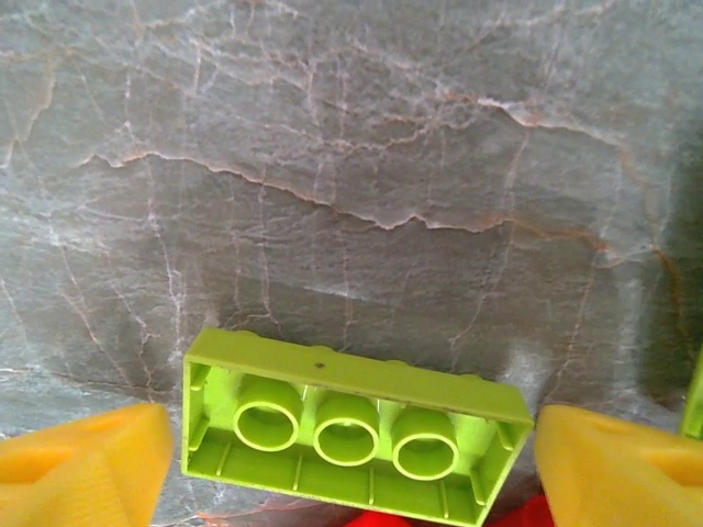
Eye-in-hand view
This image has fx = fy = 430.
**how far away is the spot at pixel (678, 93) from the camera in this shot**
0.065 m.

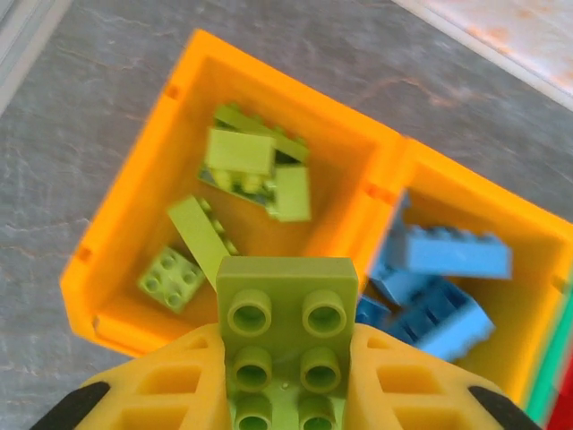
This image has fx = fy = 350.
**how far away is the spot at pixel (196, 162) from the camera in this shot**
0.242 m.

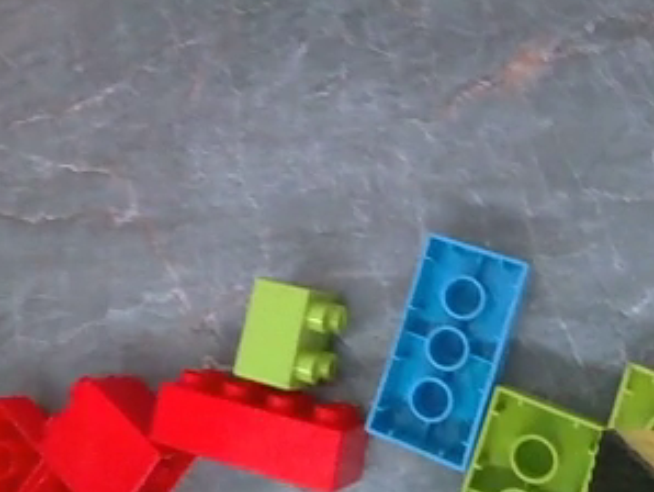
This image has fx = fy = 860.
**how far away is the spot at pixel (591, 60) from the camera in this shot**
0.283 m.

